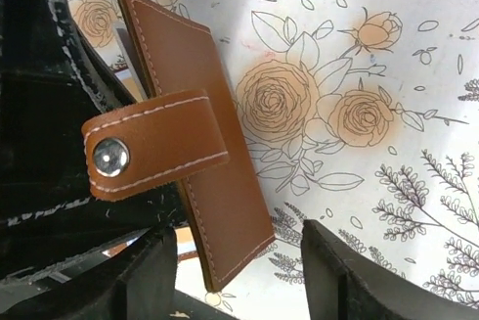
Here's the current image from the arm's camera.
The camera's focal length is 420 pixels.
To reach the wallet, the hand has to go left.
